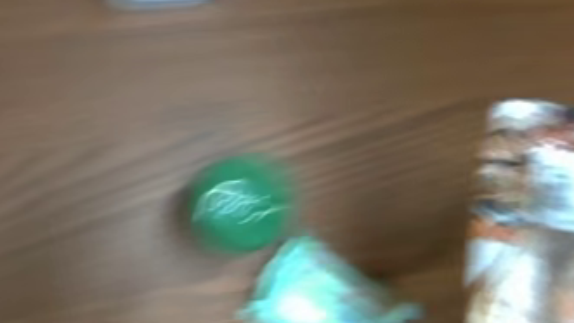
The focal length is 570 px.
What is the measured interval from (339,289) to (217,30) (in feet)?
0.774

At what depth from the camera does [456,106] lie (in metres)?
0.531

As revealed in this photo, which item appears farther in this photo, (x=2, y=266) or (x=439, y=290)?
(x=439, y=290)

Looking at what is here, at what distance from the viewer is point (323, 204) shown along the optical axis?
473 mm

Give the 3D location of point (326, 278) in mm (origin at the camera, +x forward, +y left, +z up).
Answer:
(451, -32, -94)

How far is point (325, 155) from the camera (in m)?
0.483

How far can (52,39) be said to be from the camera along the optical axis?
0.435 m

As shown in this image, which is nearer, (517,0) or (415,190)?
(415,190)

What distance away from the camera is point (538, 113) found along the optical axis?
1.828 feet

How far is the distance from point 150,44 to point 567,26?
0.422 metres

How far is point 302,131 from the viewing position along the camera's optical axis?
1.578ft

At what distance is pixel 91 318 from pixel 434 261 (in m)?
0.288

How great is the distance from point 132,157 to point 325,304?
0.189 m

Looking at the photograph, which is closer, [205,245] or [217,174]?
[217,174]

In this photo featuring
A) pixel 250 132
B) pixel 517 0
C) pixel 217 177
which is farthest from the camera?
pixel 517 0

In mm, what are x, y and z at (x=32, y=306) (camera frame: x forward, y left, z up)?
(393, 183, -104)

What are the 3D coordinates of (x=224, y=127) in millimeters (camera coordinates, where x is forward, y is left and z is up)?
(462, 51, 27)

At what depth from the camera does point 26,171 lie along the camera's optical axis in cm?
41.0

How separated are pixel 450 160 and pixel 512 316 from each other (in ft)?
0.495

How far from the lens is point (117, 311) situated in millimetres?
409

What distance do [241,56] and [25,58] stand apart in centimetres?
17.0

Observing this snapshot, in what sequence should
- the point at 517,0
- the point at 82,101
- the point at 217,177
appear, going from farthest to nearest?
1. the point at 517,0
2. the point at 82,101
3. the point at 217,177

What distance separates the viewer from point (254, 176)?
14.29 inches
